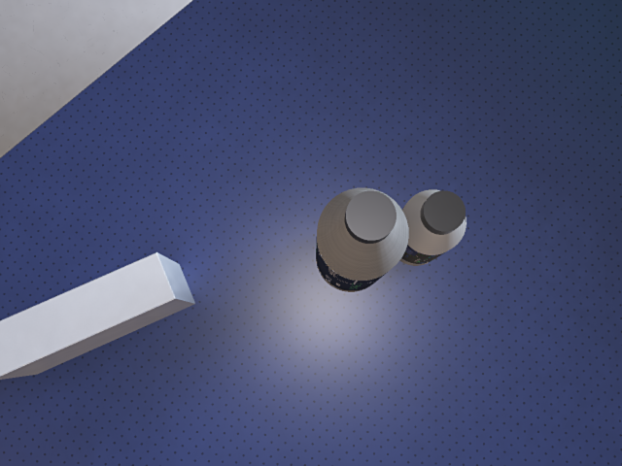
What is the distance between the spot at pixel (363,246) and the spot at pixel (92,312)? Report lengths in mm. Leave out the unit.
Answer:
221
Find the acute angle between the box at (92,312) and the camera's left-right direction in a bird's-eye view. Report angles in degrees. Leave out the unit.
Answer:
24
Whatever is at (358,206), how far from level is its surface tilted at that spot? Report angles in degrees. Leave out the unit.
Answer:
0
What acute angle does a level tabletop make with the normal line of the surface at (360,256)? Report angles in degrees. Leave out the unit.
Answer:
26
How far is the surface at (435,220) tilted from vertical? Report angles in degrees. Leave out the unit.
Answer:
89
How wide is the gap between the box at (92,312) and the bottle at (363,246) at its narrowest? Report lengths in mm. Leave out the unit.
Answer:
114
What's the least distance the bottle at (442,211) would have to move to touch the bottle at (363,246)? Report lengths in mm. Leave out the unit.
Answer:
5
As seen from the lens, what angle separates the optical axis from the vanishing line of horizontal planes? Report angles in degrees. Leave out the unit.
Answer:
80
